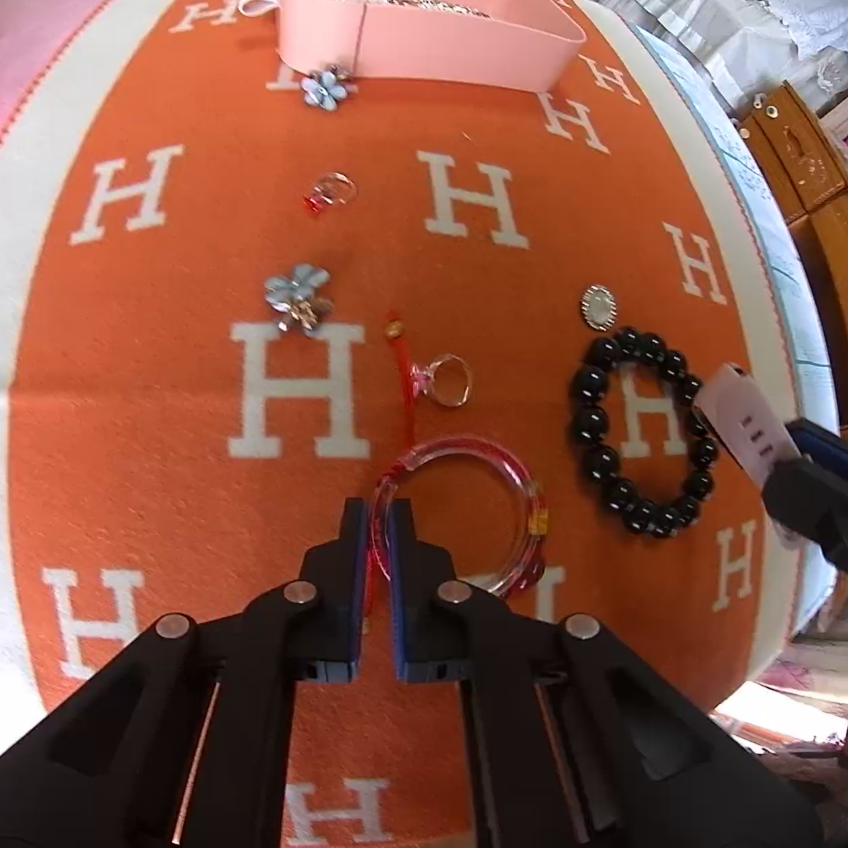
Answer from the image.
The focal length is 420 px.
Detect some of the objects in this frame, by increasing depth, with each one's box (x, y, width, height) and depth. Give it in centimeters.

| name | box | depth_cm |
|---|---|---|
| blue flower hair clip | [265, 263, 68, 72] | 12.8 |
| black bead bracelet | [568, 327, 151, 212] | 13.9 |
| silver ring | [313, 172, 45, 32] | 15.2 |
| blue flower hair clip | [300, 64, 50, 48] | 15.2 |
| silver ring | [581, 284, 36, 47] | 15.9 |

